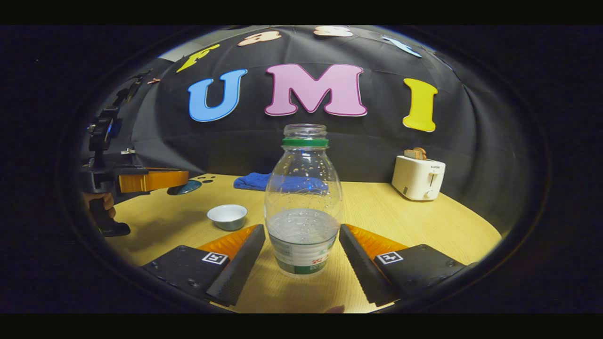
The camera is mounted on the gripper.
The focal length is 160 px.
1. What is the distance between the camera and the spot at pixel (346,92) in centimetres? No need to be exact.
52 centimeters
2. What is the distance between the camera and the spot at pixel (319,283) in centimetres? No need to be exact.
18 centimeters
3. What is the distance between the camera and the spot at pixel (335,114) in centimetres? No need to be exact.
57 centimeters
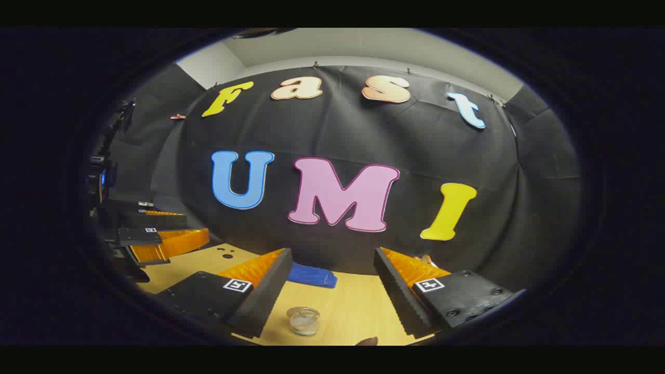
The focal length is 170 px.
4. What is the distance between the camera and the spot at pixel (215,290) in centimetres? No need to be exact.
6 centimeters
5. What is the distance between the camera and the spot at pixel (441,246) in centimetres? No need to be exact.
64 centimeters
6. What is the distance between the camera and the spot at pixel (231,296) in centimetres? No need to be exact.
6 centimeters
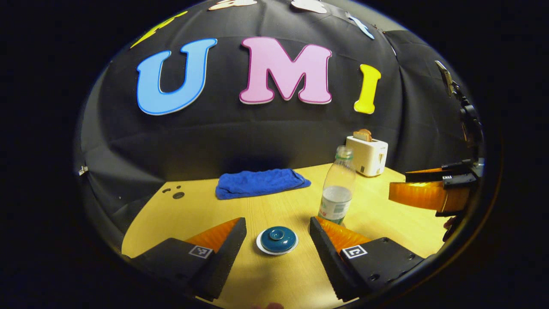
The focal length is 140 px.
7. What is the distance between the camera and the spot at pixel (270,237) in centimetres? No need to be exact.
21 centimeters
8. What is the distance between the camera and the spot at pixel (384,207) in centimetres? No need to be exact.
30 centimeters
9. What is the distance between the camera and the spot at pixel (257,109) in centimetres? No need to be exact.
45 centimeters
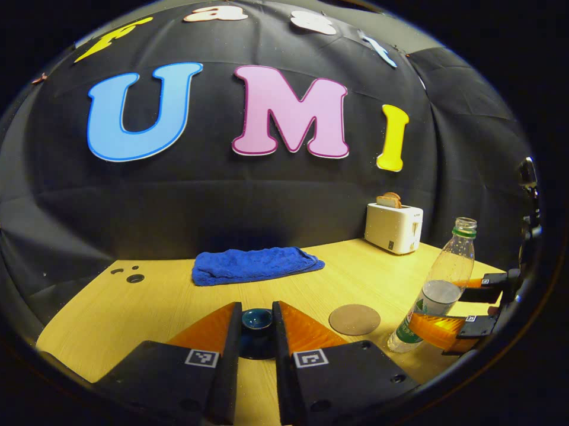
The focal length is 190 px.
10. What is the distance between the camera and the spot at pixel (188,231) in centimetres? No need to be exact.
47 centimeters
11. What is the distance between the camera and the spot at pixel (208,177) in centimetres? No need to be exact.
43 centimeters
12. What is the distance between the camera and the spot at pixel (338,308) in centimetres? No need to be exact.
31 centimeters
